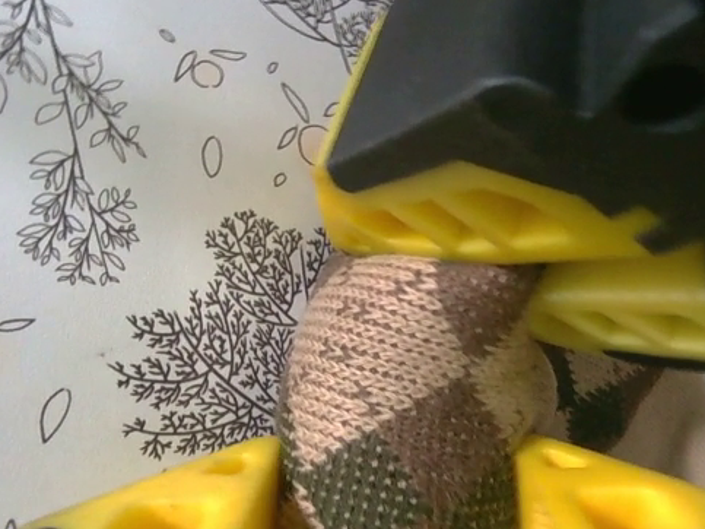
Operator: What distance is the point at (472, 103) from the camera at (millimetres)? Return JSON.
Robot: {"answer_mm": 46}
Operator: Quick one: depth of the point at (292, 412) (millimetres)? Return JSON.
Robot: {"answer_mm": 87}
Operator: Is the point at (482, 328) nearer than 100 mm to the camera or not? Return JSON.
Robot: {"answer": true}
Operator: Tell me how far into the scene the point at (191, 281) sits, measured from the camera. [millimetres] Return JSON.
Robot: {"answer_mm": 105}
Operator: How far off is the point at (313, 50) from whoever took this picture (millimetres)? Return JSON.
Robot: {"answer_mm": 123}
